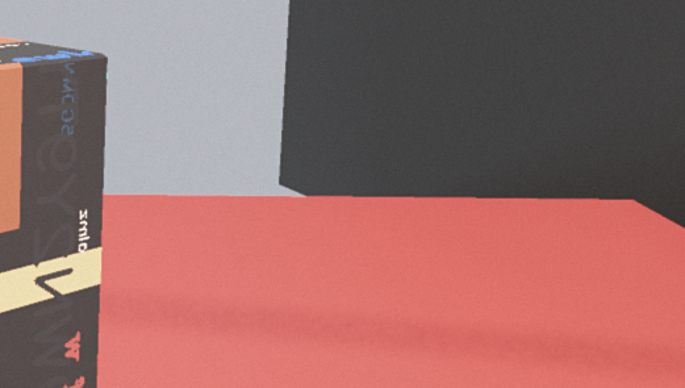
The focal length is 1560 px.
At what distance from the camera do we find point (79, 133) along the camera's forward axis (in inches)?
12.05

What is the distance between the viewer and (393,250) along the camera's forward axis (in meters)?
1.002

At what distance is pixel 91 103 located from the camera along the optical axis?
30.8 centimetres

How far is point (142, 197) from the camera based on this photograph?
1102mm

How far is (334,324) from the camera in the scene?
0.838 meters

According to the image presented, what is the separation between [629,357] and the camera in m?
0.817
